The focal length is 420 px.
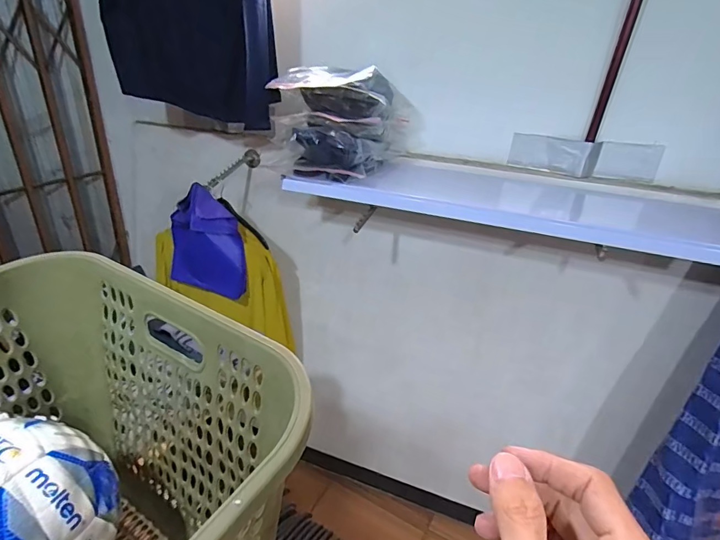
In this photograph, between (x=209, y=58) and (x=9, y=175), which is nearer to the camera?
(x=209, y=58)

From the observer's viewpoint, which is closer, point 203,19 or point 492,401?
point 203,19

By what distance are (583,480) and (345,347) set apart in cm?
141.9

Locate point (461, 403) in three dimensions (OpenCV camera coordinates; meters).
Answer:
(0.363, 0.480, 1.501)

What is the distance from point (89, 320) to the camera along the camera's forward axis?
1.620ft

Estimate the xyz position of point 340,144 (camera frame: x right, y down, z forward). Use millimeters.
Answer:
(-48, -318, 1060)

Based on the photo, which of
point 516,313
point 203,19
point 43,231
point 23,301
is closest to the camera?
point 23,301

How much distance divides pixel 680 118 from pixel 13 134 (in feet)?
7.147

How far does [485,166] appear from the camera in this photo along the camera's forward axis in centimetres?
127.7

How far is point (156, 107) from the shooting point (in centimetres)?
157.1

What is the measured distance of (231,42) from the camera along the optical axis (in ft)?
3.740

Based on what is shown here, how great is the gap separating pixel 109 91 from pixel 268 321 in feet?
4.027

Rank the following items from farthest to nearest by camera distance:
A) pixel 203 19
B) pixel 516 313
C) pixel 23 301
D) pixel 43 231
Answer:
pixel 43 231 → pixel 516 313 → pixel 203 19 → pixel 23 301

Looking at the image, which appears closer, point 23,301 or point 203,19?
point 23,301

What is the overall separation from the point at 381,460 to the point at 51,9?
207.2cm

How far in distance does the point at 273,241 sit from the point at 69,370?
1071 millimetres

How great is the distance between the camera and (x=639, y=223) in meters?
1.202

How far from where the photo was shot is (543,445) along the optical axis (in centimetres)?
139.2

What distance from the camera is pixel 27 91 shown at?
5.121 feet

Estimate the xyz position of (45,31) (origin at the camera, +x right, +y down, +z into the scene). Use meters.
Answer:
(-1.148, -0.872, 1.527)

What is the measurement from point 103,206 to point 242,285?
1.010 meters

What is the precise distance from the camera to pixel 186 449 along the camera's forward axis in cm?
47.6

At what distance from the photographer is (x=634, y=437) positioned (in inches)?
50.68
